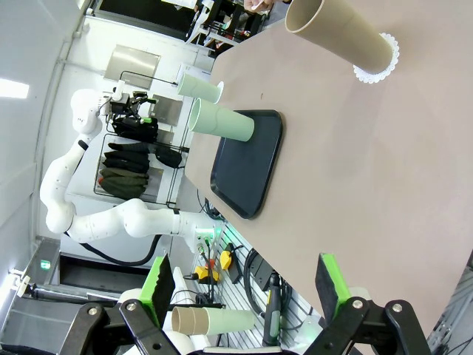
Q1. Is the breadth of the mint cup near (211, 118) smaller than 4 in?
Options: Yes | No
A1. Yes

